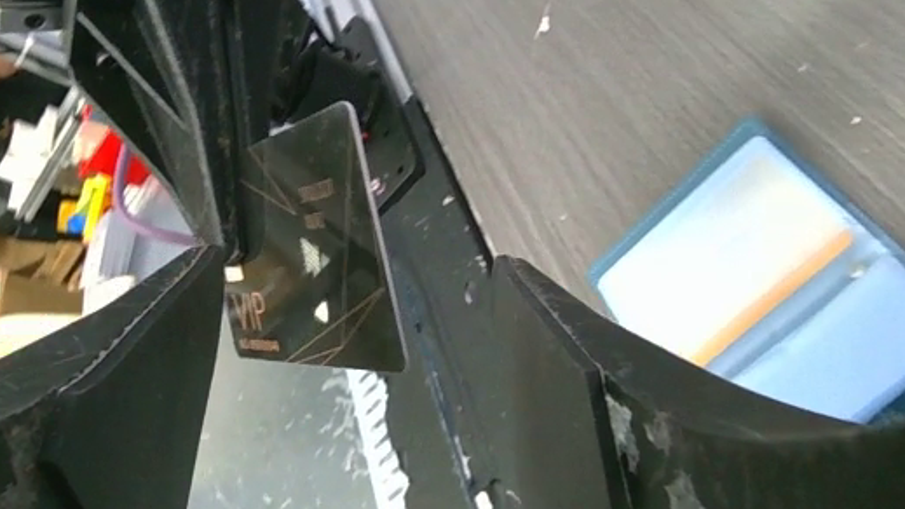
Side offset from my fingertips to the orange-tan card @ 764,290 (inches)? 6.1 inches to the right
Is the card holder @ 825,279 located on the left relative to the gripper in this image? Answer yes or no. no
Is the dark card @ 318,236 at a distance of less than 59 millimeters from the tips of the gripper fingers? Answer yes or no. yes
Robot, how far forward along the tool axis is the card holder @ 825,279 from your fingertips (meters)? 0.059 meters
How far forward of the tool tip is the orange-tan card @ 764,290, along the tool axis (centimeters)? 6.6 centimeters
